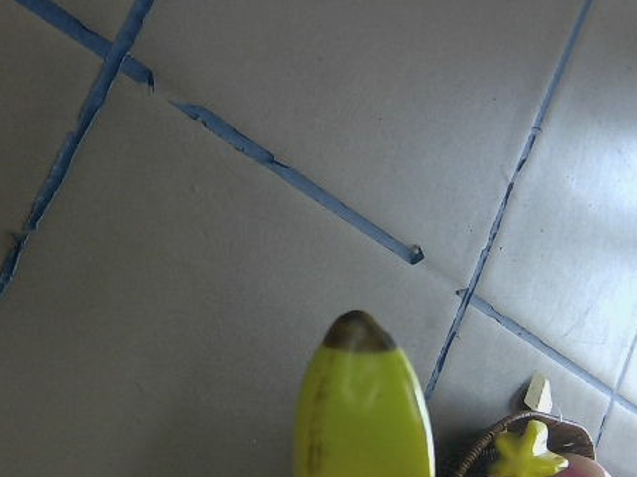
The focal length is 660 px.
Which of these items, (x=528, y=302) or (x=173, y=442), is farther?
(x=528, y=302)

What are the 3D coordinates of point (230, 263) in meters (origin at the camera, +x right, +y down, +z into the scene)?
(-0.057, 0.016, 0.423)

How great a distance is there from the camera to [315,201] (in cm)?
46.4

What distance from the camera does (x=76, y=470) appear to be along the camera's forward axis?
372 mm

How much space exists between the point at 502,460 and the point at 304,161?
0.348 meters

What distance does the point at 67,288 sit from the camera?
0.349 meters

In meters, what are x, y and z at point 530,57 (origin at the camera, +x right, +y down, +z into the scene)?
(0.192, -0.166, 0.615)

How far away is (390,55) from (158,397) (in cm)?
29.2

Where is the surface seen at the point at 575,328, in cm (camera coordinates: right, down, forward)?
(29.4, 10.3, 77.8)

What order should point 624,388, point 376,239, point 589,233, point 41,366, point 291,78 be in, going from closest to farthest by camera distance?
1. point 41,366
2. point 291,78
3. point 376,239
4. point 589,233
5. point 624,388

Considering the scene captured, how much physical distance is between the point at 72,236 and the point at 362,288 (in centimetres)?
24.0

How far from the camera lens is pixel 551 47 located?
0.636 metres

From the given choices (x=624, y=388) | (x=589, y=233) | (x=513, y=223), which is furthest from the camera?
(x=624, y=388)

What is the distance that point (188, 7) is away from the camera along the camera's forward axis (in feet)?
1.214

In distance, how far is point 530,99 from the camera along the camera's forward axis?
62.8 centimetres

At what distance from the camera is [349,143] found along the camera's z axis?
0.477 m

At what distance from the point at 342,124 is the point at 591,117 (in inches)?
14.36

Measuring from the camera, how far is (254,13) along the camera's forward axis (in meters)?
0.402

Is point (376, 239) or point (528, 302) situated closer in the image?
point (376, 239)

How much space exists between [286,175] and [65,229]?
15.5 cm

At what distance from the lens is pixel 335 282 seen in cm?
49.3

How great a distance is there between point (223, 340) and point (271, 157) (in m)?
0.125

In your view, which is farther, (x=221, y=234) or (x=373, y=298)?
(x=373, y=298)
